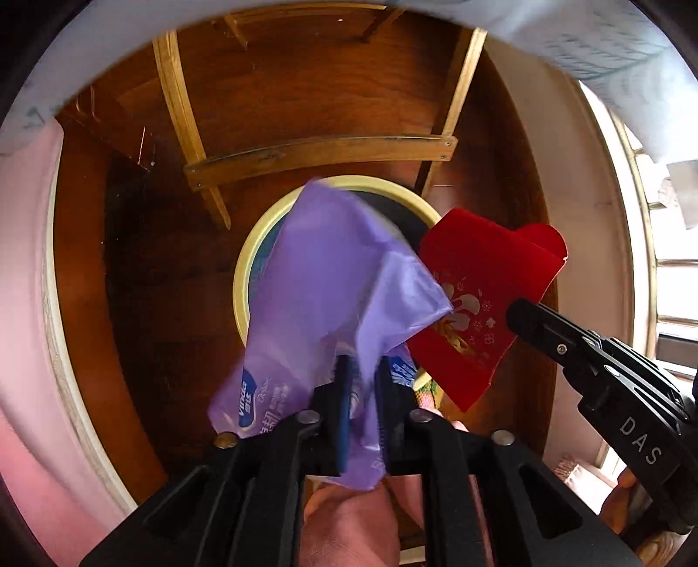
pixel [416, 141] camera range ... 35.9 cm
pixel [133, 292] to pixel [416, 141] dist ... 61.2 cm
camera-to-pixel [137, 234] distance ... 40.8 cm
pixel [158, 233] observed depth ... 42.2 cm
closest between pixel [474, 414] and pixel [133, 292] ... pixel [133, 292]
farther target (pixel [382, 404], pixel [514, 414]) ... pixel [514, 414]
